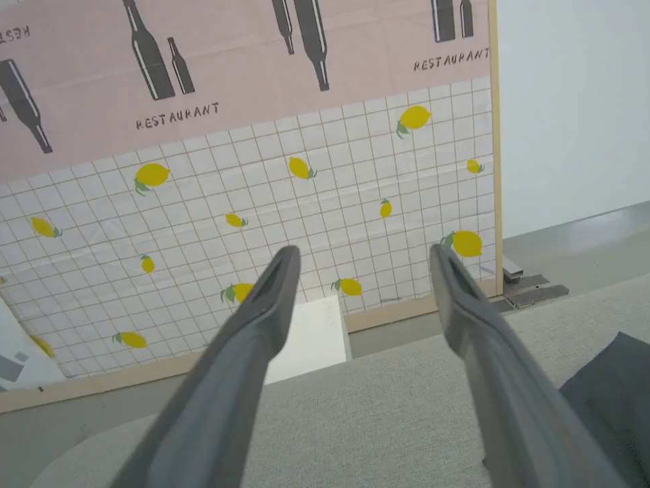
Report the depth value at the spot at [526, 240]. 1.137 metres
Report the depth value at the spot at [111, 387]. 1.023 metres
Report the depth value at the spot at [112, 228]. 0.808 metres
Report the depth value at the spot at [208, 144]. 0.739 metres
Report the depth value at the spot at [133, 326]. 0.933 metres
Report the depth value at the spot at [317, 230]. 0.845 metres
